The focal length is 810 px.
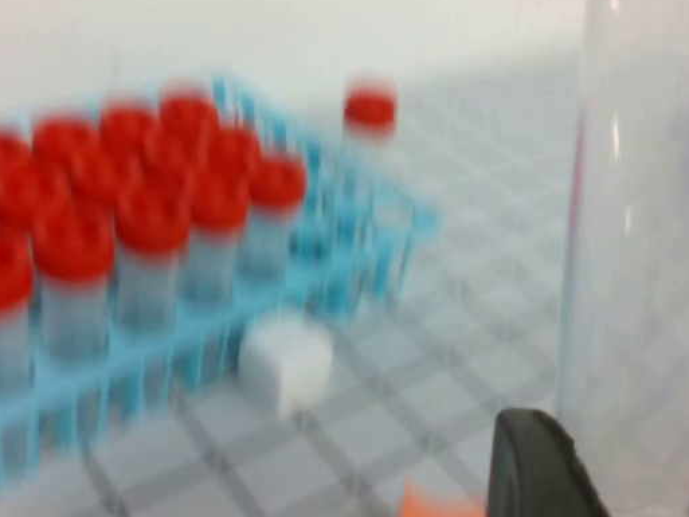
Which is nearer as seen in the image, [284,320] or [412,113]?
[284,320]

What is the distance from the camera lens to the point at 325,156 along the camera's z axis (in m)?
0.53

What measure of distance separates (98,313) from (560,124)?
1.989 ft

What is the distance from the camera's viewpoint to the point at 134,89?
1.921 ft

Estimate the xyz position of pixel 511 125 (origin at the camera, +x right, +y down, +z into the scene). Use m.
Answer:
(0.162, -0.129, 0.802)

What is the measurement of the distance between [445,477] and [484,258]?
215mm

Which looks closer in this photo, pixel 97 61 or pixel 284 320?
pixel 284 320

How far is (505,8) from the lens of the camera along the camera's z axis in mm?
851

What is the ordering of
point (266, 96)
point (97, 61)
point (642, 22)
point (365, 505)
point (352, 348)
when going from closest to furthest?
point (642, 22) → point (365, 505) → point (352, 348) → point (97, 61) → point (266, 96)

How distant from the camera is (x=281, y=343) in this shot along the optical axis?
1.330ft

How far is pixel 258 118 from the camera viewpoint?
55.8 cm

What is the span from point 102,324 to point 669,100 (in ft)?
0.85

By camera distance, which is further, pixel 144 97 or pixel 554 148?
pixel 554 148

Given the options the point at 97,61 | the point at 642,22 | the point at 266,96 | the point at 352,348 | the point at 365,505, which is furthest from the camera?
the point at 266,96

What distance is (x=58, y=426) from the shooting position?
1.168 feet

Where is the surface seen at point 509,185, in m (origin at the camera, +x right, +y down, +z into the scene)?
(0.138, -0.061, 0.688)

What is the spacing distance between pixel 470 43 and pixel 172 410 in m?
0.57

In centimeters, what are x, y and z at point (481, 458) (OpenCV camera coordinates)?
(7.0, 10.3, 42.0)

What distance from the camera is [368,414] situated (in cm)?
43.0

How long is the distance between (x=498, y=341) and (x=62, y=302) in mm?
280

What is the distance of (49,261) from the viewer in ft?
1.00

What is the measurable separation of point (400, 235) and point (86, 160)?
7.28 inches

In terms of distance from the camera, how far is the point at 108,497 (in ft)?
1.16
